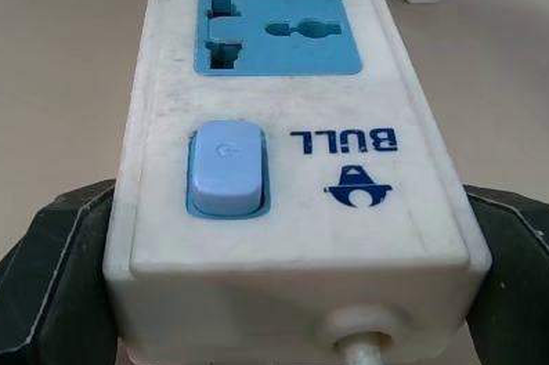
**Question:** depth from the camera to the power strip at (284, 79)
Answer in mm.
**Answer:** 99

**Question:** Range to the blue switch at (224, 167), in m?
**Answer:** 0.077

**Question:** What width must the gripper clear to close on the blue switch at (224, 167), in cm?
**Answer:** 1.0

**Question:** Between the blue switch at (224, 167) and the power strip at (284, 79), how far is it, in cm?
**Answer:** 2.8

